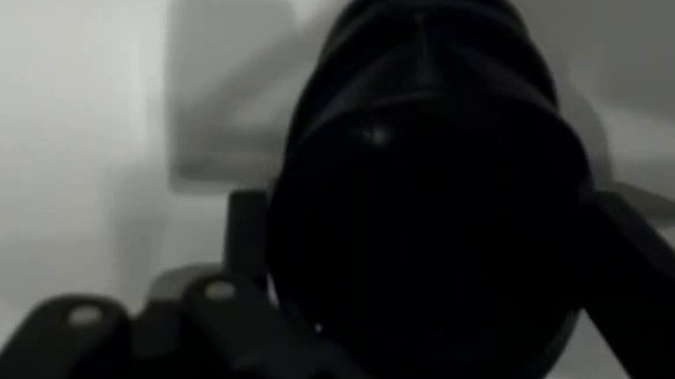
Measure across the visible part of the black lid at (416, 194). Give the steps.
Physical span ≈ 5.0 cm
Edge pixels: (279, 175), (579, 217)
Span in pixels = √((579 - 279)² + (217 - 175)²) = 303 px
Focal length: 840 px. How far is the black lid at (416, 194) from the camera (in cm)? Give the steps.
Depth = focal length × physical span / span in pixels = 840 × 5.0 / 303 = 13.9 cm
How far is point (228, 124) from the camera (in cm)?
17.3
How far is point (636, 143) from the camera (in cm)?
16.8
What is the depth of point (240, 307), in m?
0.118
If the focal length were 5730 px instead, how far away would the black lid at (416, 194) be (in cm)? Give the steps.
Depth = focal length × physical span / span in pixels = 5730 × 5.0 / 303 = 94.6 cm
